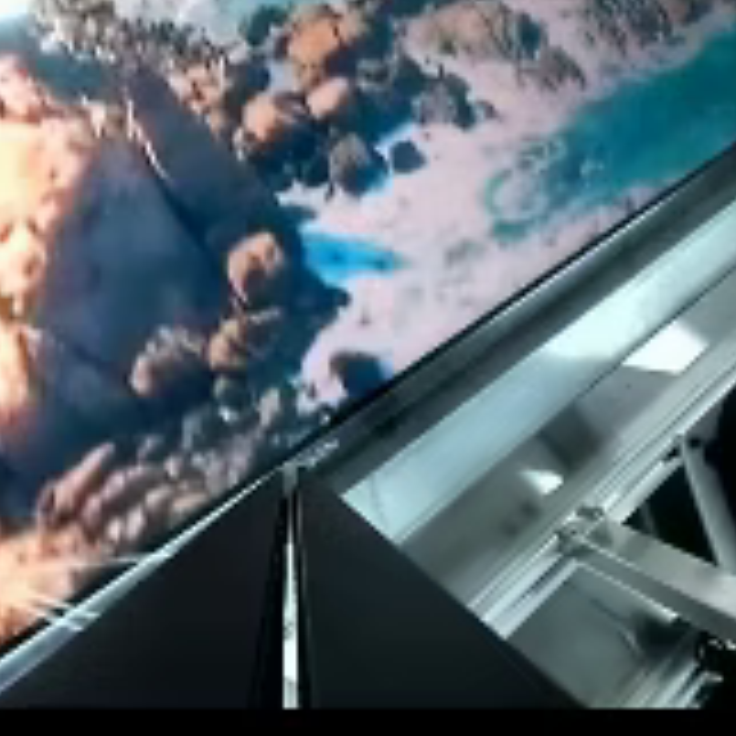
- nearest pick (point (454, 176), point (240, 48)): Point (240, 48)
- point (240, 48) → point (189, 294) length: 11.7 centimetres
- straight-line distance point (532, 212) to point (710, 235): 17.6 centimetres
- point (189, 294) vs point (710, 235) closest: Point (189, 294)
- distance camera to point (304, 432): 52.2 centimetres
- distance from camera to point (532, 212): 63.4 centimetres
- depth to point (582, 400): 65.6 centimetres
- 3D distance between point (304, 432) and point (582, 400): 20.6 centimetres
